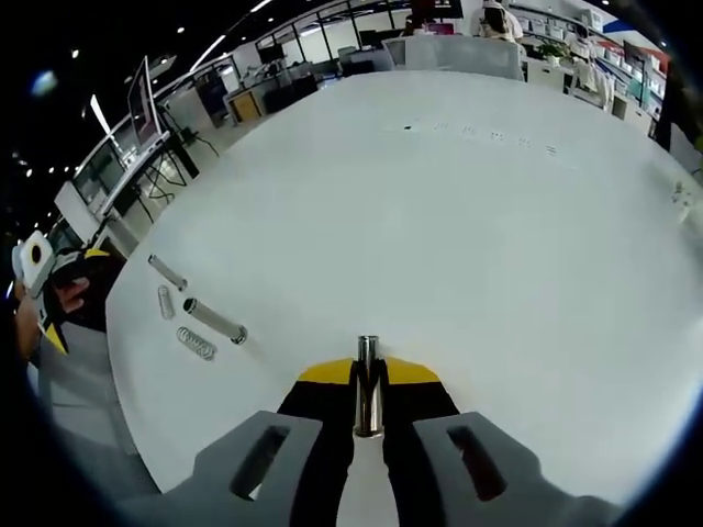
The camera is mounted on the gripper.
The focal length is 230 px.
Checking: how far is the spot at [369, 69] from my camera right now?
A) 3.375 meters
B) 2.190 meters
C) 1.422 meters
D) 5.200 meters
A)
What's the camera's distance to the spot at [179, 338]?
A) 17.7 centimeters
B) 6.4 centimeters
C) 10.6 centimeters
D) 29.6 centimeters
A)
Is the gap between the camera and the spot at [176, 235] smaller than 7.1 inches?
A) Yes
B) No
B)
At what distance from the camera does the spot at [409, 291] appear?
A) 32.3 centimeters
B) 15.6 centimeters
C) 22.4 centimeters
B)
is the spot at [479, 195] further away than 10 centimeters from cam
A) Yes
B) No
A)
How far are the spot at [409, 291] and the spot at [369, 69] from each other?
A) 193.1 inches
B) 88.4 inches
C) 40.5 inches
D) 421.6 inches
A)
